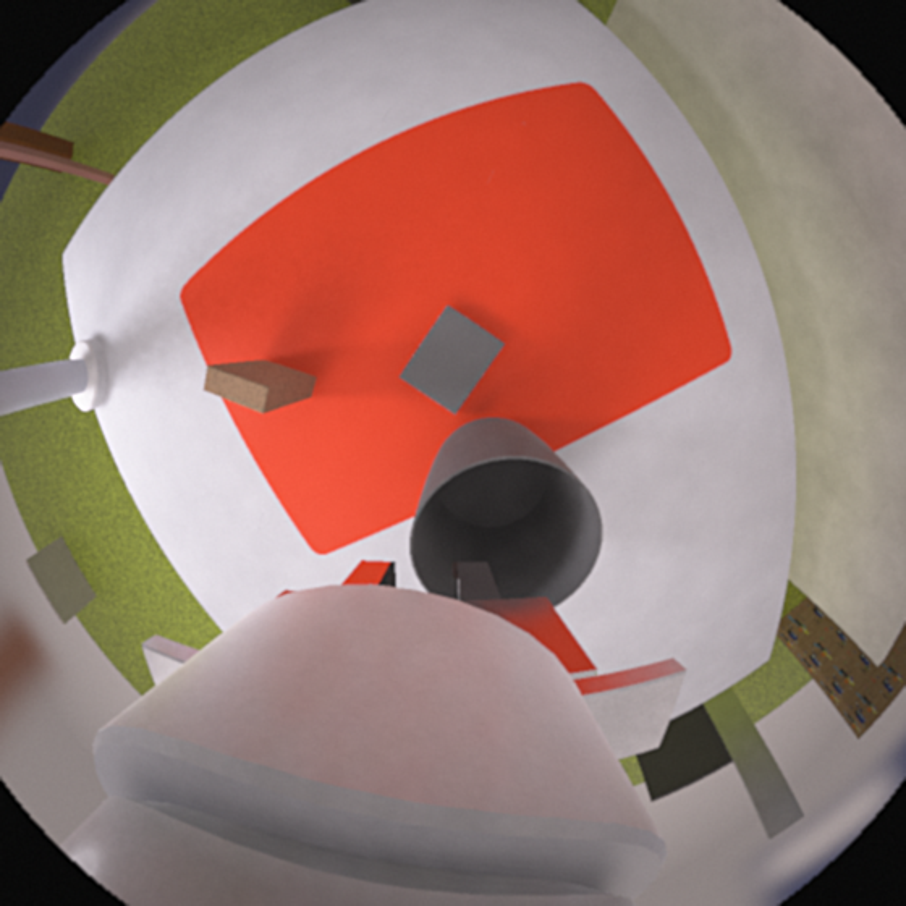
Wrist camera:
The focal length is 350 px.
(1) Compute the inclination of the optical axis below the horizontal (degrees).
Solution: ~74 deg
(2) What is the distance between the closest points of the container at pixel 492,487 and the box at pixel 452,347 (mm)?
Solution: ~11 millimeters
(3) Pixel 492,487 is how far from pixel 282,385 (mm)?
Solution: ~177 millimeters
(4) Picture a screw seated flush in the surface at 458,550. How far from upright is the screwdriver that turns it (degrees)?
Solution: ~88 deg
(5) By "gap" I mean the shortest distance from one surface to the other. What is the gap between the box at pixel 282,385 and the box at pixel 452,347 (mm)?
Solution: ~70 millimeters
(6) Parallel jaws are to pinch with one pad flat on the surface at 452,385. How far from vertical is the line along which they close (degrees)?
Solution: ~0 deg
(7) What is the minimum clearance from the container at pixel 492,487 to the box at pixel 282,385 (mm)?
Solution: ~110 millimeters
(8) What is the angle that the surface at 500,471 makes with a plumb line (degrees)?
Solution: ~90 deg
